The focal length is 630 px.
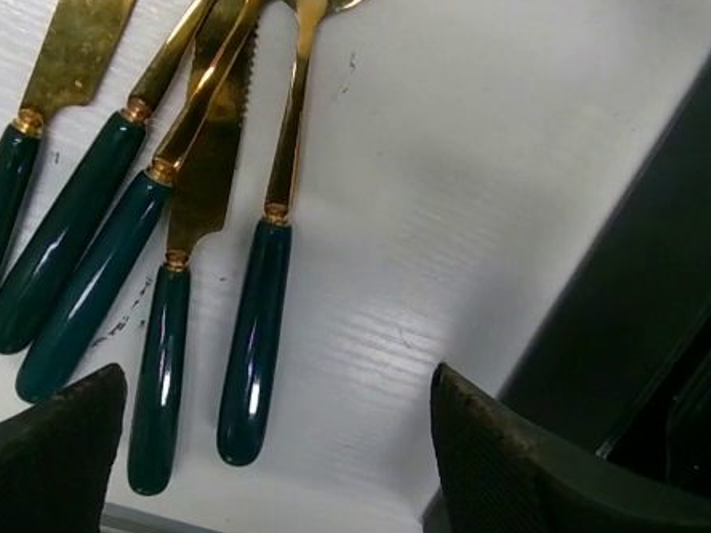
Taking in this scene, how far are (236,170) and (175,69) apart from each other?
3.1cm

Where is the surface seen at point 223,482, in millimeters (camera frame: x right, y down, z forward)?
(-47, 77, 217)

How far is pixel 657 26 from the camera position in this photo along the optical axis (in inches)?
7.16

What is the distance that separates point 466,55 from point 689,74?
0.065m

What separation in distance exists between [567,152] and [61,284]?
0.152 m

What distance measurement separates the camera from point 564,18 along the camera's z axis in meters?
0.177

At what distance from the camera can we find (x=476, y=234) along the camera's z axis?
197 mm

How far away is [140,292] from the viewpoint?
188 mm

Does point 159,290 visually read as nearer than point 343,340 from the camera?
Yes

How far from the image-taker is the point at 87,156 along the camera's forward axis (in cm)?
16.5

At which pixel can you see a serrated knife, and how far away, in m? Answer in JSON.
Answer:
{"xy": [44, 90], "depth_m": 0.160}

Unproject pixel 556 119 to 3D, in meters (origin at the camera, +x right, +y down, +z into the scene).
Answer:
(0.057, -0.042, 0.187)

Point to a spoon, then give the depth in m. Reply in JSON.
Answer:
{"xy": [252, 330], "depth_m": 0.189}

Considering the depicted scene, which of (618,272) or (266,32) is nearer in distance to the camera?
(266,32)

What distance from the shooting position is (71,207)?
6.56 inches

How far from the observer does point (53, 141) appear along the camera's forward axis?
16.8 centimetres

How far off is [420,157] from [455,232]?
0.026 metres

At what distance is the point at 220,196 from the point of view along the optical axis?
178 millimetres

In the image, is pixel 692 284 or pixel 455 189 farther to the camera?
pixel 455 189
